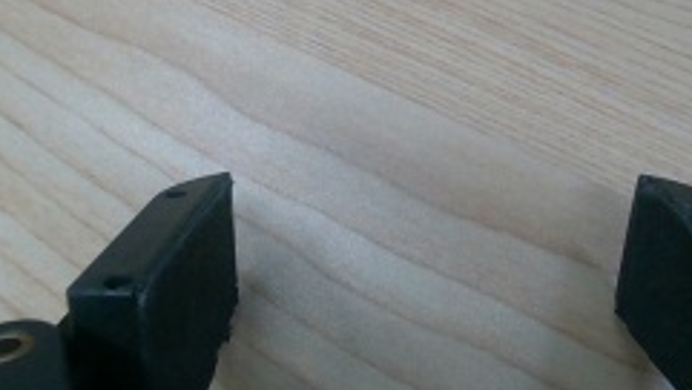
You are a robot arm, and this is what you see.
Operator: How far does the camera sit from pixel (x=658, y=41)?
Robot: Its depth is about 132 mm.
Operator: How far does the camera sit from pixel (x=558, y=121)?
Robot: Its depth is about 123 mm.
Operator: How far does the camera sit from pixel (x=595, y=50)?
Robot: Its depth is about 131 mm.
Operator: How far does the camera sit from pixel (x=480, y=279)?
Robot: Its depth is about 108 mm.
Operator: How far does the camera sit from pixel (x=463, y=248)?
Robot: Its depth is about 111 mm.
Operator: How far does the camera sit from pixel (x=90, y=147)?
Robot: Its depth is about 124 mm.
